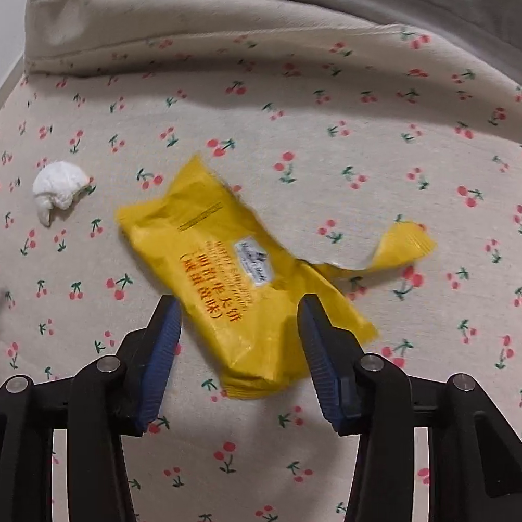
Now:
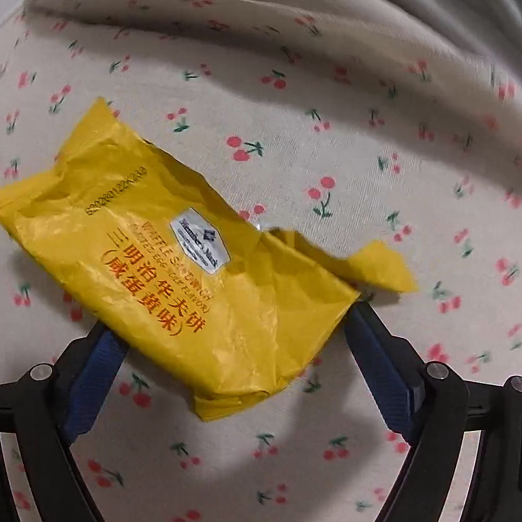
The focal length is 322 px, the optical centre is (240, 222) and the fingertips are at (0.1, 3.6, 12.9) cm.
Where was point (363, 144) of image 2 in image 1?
[314, 119]
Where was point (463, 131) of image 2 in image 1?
[405, 87]
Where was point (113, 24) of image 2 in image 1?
[103, 73]
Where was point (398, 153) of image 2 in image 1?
[345, 119]
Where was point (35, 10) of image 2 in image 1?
[36, 73]
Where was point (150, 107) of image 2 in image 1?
[147, 133]
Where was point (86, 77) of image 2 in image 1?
[94, 120]
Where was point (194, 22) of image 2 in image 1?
[165, 58]
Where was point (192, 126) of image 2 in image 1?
[180, 139]
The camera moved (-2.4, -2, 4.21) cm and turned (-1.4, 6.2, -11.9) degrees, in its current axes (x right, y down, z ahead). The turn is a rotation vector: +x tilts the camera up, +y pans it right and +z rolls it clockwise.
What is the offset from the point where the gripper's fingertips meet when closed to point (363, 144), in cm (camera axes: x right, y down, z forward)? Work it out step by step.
In image 1: (314, 119)
Lens distortion: significant, but it mostly cancels in the depth
Without the rotation = (314, 119) rotated by (1.4, -6.2, 11.9) degrees = (299, 126)
Parallax in x = 299 - 363 = -64 px
Pixels from centre = 299 - 240 = 59 px
Depth = (focal length × move right - pixels from centre × move ahead) / parallax = (322 × (-2.4) - 59 × 4.21) / (-64) = (-772.8 - 248.39) / (-64) = -1021.19 / (-64) = 16.0 cm
Right of the camera ≈ 6.6 cm
Down from the camera ≈ -4.1 cm
From the fingertips = (right, down, depth) - fingertips = (6.6, -4.1, 16.0) - (0.1, 3.6, 12.9) = (6.5, -7.7, 3.1) cm
If I closed now, would that point be between the fingertips? no
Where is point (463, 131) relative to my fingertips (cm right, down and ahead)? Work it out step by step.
In image 1: (405, 87)
Lens distortion: too large to triangulate
Depth by eye ≈ 14.0 cm
Right of the camera ≈ 12.3 cm
Down from the camera ≈ -5.0 cm
From the fingertips = (right, down, depth) - fingertips = (12.3, -5.0, 14.0) - (0.1, 3.6, 12.9) = (12.2, -8.6, 1.1) cm
If I closed now, would that point be between the fingertips? no
